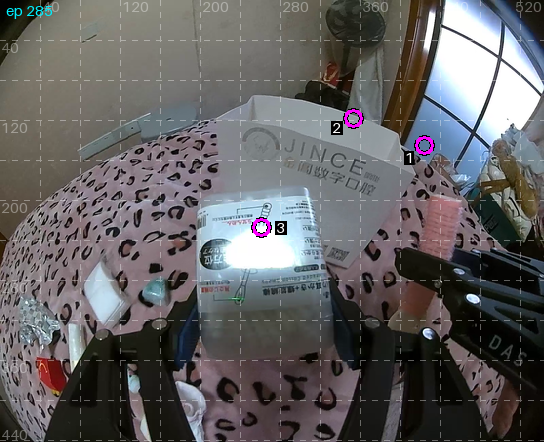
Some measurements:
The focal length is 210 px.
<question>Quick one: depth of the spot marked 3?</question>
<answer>3.6 inches.</answer>
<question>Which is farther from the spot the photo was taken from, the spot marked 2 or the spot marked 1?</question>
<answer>The spot marked 1.</answer>
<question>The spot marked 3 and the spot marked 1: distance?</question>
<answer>60.0 inches.</answer>
